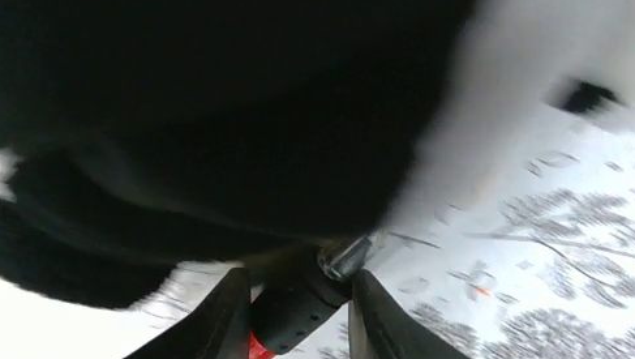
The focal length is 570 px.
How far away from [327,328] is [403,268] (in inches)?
1.13

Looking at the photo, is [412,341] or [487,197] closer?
[412,341]

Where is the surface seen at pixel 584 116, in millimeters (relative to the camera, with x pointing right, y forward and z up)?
(65, 139, 15)

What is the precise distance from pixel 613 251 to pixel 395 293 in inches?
2.46

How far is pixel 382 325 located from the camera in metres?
0.100

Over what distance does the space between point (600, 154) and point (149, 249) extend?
0.368ft

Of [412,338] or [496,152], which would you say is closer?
[412,338]

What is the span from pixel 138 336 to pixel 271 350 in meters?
0.039

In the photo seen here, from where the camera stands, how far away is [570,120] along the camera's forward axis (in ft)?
0.456

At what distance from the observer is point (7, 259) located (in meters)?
0.120

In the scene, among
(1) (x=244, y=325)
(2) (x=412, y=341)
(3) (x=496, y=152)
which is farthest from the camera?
(3) (x=496, y=152)

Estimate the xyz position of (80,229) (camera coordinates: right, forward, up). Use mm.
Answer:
(-44, 102, -9)

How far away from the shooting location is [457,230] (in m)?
0.151

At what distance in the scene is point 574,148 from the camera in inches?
5.62

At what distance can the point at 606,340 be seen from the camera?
6.95 inches

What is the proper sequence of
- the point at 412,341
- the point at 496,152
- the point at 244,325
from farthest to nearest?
the point at 496,152 > the point at 244,325 > the point at 412,341

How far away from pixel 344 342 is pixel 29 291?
0.089 meters

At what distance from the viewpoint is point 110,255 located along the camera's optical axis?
112 mm

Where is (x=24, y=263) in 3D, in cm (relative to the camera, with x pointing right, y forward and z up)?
(-6.4, 12.0, -1.8)

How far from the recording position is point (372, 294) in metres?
0.118

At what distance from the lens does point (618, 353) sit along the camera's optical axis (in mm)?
180

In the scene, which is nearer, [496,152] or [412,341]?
[412,341]
